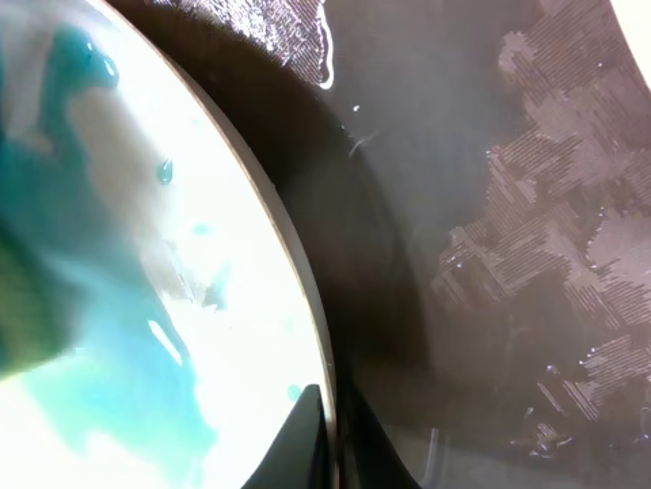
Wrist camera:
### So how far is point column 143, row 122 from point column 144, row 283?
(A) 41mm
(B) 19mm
(A)

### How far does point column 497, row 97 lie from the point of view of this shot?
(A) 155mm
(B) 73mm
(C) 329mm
(B)

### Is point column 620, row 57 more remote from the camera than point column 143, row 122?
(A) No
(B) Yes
(A)

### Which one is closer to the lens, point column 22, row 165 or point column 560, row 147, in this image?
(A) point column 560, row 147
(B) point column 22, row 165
(A)

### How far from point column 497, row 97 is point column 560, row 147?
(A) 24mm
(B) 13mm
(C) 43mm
(B)

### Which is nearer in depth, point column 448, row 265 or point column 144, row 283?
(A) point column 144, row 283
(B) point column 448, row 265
(B)

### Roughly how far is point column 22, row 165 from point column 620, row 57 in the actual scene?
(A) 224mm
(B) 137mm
(B)

